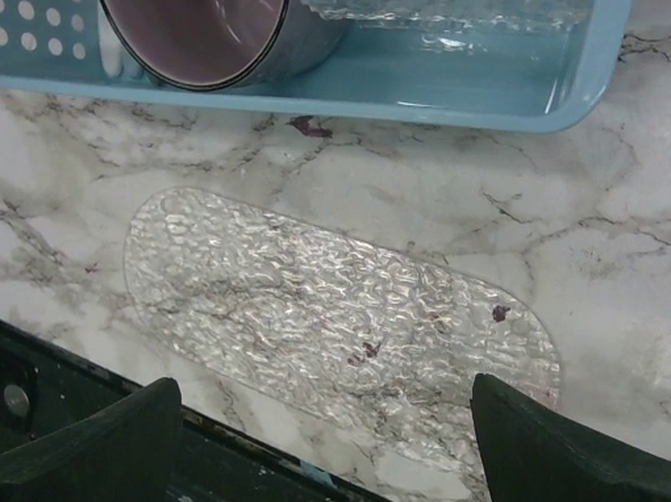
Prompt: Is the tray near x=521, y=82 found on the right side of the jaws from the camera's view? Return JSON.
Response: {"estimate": true}

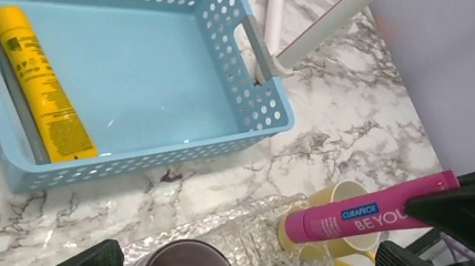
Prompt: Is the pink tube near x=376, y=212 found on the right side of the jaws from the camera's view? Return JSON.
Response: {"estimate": true}

